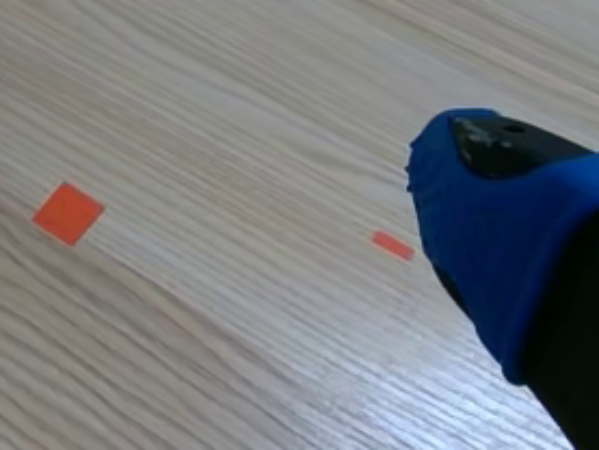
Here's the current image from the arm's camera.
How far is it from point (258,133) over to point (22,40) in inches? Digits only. 4.1
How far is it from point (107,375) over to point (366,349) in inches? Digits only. 3.6
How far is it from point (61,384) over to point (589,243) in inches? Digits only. 8.9
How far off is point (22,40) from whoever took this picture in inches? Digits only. 13.0
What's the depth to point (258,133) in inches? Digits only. 13.3
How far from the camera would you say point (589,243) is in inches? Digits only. 3.6
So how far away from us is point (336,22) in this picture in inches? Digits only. 14.5
